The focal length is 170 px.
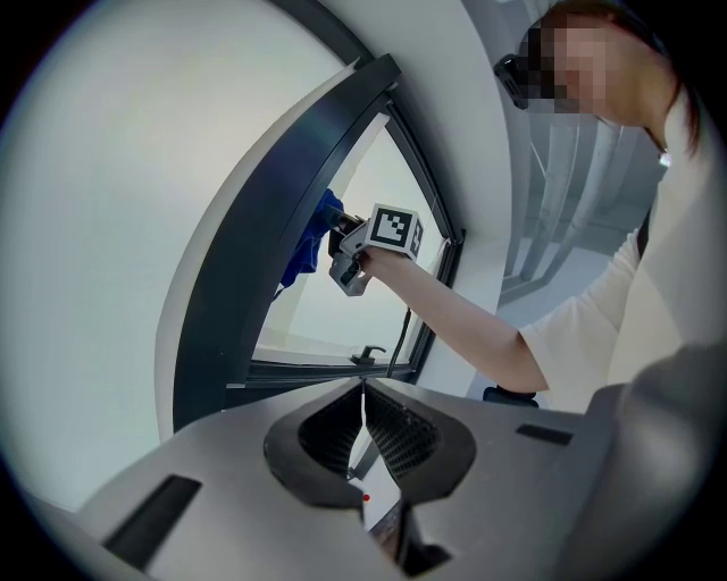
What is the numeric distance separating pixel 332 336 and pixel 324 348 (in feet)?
0.138

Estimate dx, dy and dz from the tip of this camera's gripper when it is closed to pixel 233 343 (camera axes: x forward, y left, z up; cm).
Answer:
(8.7, 18.3, -1.5)

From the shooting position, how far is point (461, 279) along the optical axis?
2.863ft

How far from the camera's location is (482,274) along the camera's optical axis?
0.813m

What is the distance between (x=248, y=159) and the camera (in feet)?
0.605

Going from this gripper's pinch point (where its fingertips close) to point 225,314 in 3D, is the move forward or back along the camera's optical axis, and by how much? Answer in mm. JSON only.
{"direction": "forward", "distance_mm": 74}

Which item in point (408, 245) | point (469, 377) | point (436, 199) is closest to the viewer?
point (408, 245)

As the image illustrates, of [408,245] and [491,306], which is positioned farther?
[491,306]

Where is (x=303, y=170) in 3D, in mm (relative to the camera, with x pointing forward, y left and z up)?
(213, 84, 178)

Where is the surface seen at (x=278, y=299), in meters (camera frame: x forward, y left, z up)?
(0.342, 0.175, -0.013)

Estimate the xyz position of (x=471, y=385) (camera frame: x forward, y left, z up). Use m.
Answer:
(0.683, -0.527, -0.444)

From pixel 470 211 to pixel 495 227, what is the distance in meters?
0.176

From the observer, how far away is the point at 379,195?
1.617 feet

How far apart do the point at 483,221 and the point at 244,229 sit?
104.4 centimetres

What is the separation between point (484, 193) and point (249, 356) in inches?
38.93

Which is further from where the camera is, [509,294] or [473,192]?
[509,294]

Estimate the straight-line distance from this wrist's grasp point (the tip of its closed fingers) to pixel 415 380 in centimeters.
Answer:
88.5

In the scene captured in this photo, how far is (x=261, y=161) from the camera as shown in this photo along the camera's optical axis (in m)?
0.169

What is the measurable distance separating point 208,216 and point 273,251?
107mm

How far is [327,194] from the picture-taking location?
296 millimetres

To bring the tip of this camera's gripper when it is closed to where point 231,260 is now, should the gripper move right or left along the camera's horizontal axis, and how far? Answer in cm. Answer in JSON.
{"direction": "left", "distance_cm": 16.6}

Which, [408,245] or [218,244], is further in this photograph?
[408,245]

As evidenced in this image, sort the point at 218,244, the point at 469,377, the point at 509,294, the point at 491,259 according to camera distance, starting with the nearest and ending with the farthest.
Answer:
the point at 218,244 < the point at 469,377 < the point at 491,259 < the point at 509,294

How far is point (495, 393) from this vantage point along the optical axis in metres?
0.927

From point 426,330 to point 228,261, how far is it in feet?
2.857

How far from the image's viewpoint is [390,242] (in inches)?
9.27

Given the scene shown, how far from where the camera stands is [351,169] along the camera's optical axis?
39.2 cm
